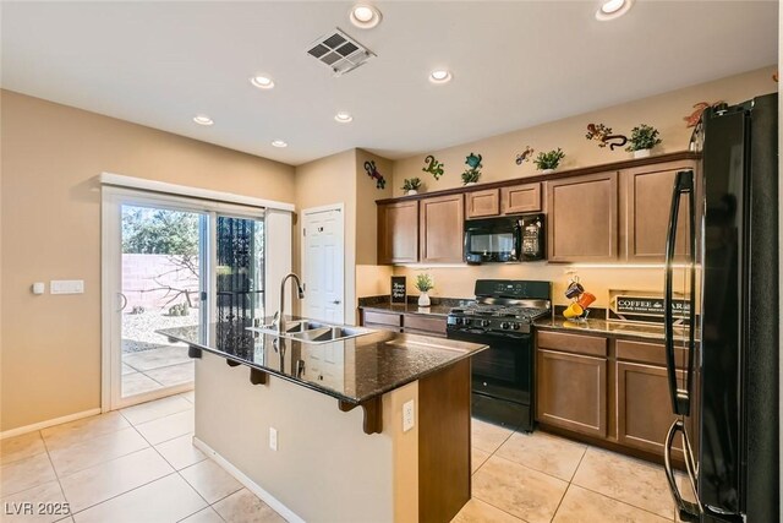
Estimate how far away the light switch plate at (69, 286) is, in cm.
313.5
